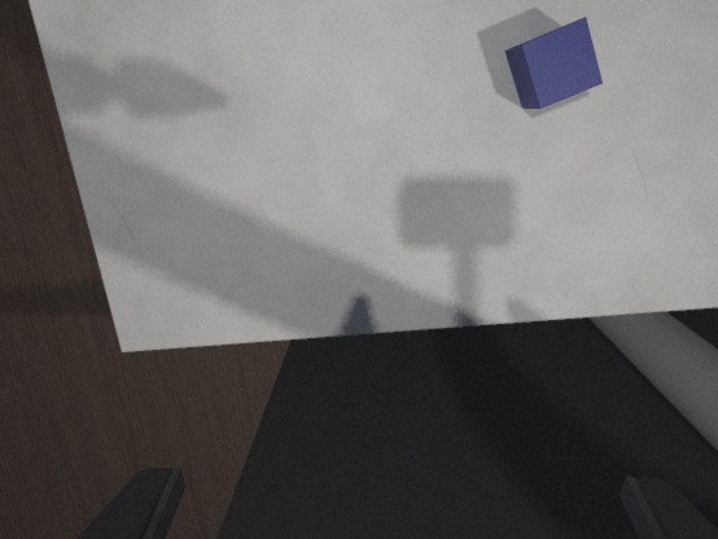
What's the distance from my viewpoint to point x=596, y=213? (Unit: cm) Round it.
37
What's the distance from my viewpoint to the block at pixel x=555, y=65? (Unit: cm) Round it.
30
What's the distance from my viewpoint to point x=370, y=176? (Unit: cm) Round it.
37
